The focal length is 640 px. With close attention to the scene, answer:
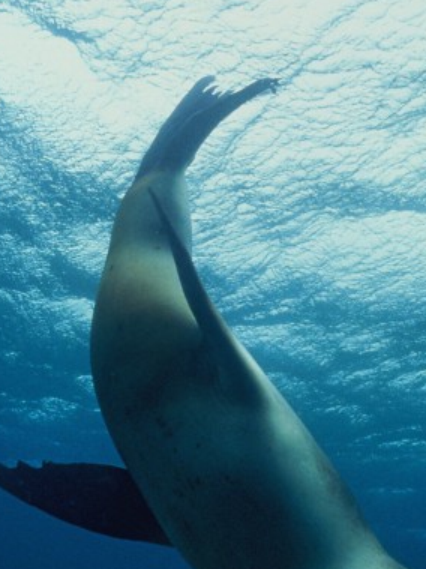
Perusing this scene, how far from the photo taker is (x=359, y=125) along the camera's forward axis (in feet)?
27.5

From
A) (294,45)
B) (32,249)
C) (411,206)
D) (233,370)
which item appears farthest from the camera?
(32,249)

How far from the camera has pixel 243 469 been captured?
5.59 ft

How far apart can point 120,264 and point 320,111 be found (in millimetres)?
6377

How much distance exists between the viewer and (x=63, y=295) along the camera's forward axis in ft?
47.2

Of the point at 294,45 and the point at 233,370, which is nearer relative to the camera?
the point at 233,370

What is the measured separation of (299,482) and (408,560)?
4669cm

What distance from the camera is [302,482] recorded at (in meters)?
1.70

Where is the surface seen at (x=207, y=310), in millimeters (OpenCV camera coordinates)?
(-14, 77, 1880)

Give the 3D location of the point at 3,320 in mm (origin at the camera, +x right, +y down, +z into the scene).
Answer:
(-5215, 925, 16224)

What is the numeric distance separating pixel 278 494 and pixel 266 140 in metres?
7.57

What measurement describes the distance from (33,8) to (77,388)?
14147mm

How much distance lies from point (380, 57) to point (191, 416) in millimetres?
6682

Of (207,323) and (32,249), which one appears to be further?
(32,249)

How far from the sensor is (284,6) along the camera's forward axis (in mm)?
7031

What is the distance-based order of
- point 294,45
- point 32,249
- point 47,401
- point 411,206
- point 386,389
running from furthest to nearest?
point 47,401 → point 386,389 → point 32,249 → point 411,206 → point 294,45

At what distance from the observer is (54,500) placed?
2306 millimetres

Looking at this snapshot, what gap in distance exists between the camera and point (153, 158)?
124 inches

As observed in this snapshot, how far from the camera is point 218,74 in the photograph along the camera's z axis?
791 centimetres

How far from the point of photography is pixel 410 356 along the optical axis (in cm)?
1505

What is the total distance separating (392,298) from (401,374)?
429 centimetres

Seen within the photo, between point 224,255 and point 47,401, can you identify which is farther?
point 47,401

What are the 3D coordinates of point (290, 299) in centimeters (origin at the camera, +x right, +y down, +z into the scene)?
(156, 31, 1282)
